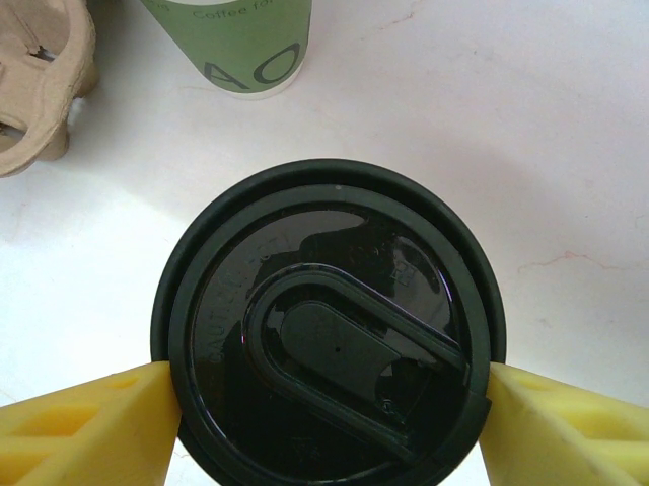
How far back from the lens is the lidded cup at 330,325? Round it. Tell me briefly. Approximately 9 cm.
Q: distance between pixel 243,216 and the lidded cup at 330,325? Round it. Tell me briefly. Around 3 cm.
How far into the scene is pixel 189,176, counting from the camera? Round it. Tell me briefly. Maybe 22 cm.
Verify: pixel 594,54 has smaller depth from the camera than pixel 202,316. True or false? False
